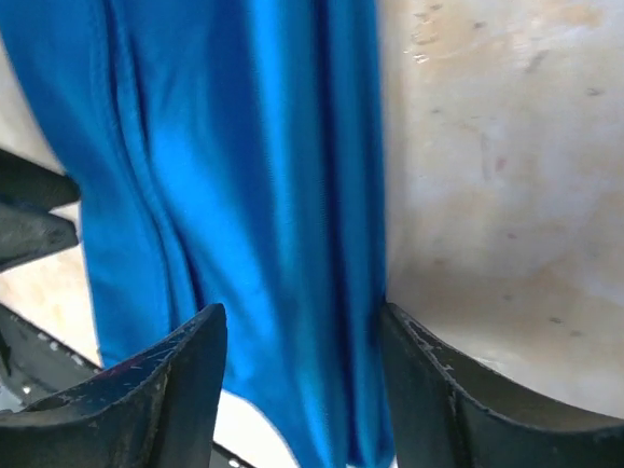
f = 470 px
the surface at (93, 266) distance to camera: 9.5 in
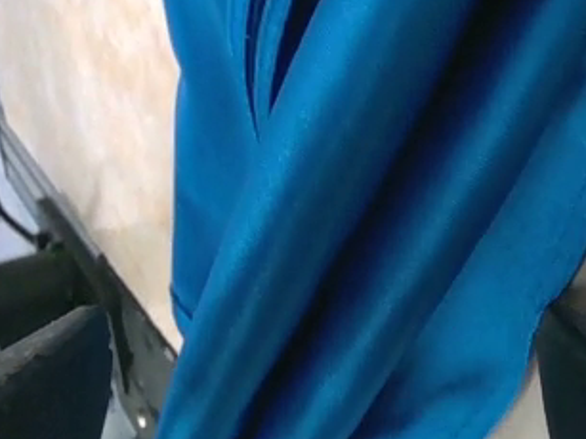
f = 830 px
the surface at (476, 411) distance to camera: 6.6 in
